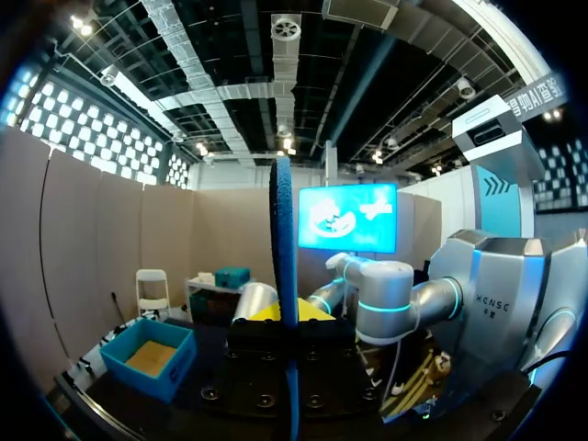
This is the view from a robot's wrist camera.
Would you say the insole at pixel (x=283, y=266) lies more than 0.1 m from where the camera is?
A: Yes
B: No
B: No

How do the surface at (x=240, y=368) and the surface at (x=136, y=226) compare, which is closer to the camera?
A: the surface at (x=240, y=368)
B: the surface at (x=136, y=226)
A: the surface at (x=240, y=368)

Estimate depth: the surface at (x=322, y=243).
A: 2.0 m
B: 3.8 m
A: 2.0 m

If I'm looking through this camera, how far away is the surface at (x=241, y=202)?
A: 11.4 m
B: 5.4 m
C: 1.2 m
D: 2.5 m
D: 2.5 m

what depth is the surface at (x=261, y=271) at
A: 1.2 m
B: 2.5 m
B: 2.5 m

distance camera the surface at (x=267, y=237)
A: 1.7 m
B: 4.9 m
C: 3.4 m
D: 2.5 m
D: 2.5 m

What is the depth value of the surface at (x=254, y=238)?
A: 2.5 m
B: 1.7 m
A: 2.5 m

